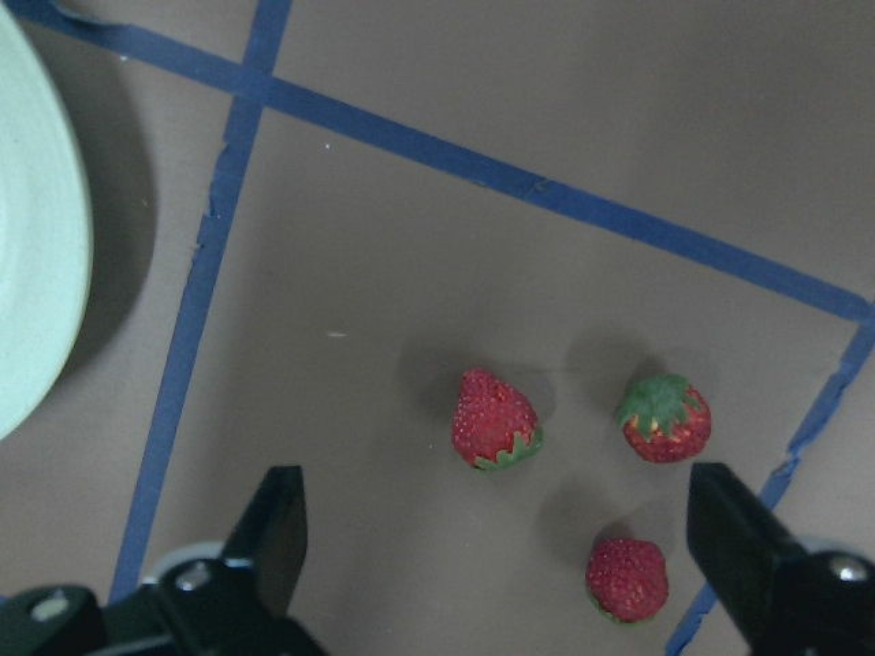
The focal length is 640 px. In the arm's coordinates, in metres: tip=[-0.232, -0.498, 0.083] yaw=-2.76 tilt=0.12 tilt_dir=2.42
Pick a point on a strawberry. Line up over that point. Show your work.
Strawberry: pixel (496, 431)
Spot straight below the gripper: (472, 366)
Gap right in the image ≈ 0.006 m
Gap up in the image ≈ -0.014 m
Image right, in the arm's axes = (cos(yaw), sin(yaw)) = (cos(-2.76), sin(-2.76)) = (-0.928, -0.372)
Image up, in the arm's axes = (-sin(yaw), cos(yaw)) = (0.372, -0.928)
Move = gap right × image right + gap up × image up = 0.006 × (-0.928, -0.372) + (-0.014) × (0.372, -0.928) = (-0.011, 0.011) m
Target = tip + move = (-0.232, -0.498) + (-0.011, 0.011) = (-0.243, -0.487) m
Distance to move = √((-0.011)² + 0.011²) = 0.016 m
Lined up before the move (within 0.02 m)? 0.016 < 0.02, so yes
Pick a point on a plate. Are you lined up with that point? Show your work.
Plate: pixel (44, 185)
Spot straight below the gripper: (472, 366)
Gap right in the image ≈ -0.134 m
Gap up in the image ≈ 0.070 m
Image right, in the arm's axes = (cos(yaw), sin(yaw)) = (cos(-2.76), sin(-2.76)) = (-0.928, -0.372)
Image up, in the arm's axes = (-sin(yaw), cos(yaw)) = (0.372, -0.928)
Move = gap right × image right + gap up × image up = -0.134 × (-0.928, -0.372) + 0.070 × (0.372, -0.928) = (0.150, -0.015) m
Target = tip + move = (-0.232, -0.498) + (0.150, -0.015) = (-0.082, -0.513) m
Distance to move = √(0.150² + (-0.015)²) = 0.151 m
Lined up (within 0.02 m)? 0.151 ≥ 0.02, so no
